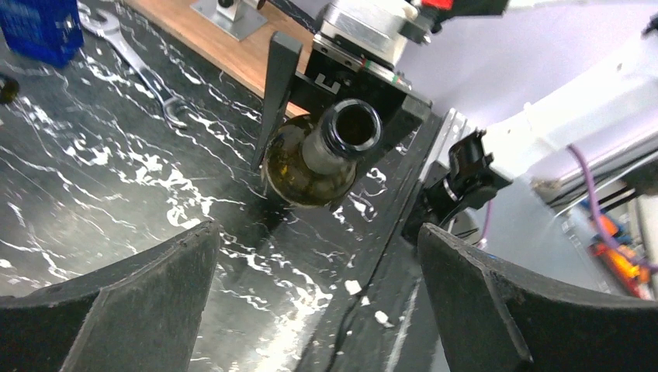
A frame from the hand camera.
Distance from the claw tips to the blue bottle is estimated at 16.9 inches.
